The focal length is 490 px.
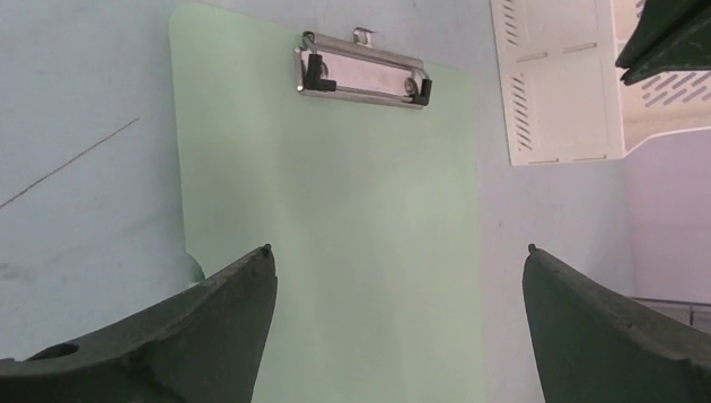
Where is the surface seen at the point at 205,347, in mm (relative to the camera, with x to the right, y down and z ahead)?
(-28, 28, 96)

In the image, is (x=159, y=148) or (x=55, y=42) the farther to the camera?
(x=159, y=148)

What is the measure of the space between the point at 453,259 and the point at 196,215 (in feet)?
0.61

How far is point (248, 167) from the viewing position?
21.2 centimetres

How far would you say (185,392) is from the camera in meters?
0.09

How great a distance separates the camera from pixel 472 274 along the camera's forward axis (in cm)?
34.3

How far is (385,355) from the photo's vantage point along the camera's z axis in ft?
0.90

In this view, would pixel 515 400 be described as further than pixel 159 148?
Yes

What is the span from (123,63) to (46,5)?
2.6 cm

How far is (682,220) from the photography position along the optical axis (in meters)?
0.63

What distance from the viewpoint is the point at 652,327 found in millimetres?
81

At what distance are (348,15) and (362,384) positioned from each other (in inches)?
7.69

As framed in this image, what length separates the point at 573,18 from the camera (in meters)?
0.33

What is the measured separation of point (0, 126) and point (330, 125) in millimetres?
132

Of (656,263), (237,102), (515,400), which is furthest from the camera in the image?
(656,263)

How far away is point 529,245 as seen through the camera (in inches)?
16.20

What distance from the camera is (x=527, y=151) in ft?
1.24

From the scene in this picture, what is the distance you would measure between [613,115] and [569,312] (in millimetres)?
280

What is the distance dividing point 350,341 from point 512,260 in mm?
191

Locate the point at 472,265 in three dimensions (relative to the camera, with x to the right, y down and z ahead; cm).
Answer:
(8.4, 4.6, 34.4)

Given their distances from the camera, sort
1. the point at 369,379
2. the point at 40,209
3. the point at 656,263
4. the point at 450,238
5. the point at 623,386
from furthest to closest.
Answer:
the point at 656,263 → the point at 450,238 → the point at 369,379 → the point at 40,209 → the point at 623,386

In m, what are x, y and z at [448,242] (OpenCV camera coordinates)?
(0.063, 0.027, 0.321)

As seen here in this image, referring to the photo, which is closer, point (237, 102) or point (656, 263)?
point (237, 102)
